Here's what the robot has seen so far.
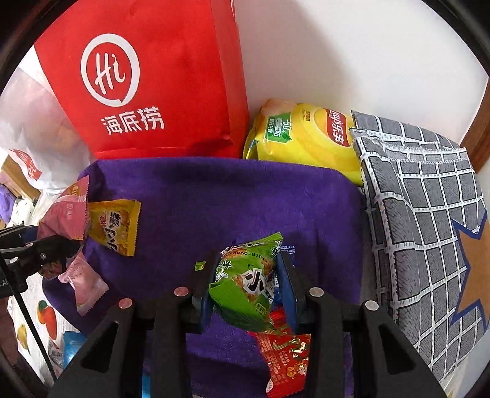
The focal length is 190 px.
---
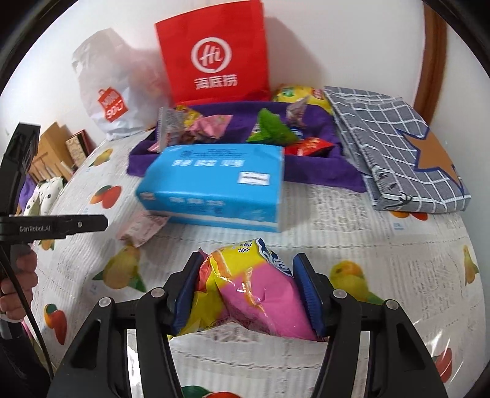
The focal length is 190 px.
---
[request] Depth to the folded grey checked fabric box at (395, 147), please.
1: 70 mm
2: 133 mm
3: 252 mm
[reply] 3
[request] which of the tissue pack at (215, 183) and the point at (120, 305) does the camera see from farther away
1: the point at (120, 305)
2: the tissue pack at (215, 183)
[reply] 2
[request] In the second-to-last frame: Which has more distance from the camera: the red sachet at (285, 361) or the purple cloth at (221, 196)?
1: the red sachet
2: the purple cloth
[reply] 2
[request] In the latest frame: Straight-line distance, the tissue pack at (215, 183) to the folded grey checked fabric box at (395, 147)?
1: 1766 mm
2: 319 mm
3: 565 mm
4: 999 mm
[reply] 2
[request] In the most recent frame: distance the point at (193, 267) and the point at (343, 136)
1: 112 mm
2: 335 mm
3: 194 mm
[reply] 2
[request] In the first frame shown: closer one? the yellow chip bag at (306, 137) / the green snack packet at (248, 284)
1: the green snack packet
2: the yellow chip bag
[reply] 1
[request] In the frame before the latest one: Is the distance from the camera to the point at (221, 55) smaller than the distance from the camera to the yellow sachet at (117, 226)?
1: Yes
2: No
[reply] 1
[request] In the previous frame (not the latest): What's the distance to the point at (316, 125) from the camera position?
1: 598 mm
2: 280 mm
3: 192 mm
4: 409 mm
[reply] 3
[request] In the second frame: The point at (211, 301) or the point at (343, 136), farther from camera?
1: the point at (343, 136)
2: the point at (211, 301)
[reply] 1
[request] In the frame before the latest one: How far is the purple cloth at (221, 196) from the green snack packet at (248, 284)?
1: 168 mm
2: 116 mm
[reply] 2
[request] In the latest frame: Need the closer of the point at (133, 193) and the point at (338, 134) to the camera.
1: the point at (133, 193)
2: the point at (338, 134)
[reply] 1
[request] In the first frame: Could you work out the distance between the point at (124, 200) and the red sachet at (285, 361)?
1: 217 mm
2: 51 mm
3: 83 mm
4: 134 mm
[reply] 1
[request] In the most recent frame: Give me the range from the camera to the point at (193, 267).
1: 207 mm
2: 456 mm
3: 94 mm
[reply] 3
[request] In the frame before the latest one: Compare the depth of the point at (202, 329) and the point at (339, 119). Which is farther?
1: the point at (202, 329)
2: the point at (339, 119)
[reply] 2
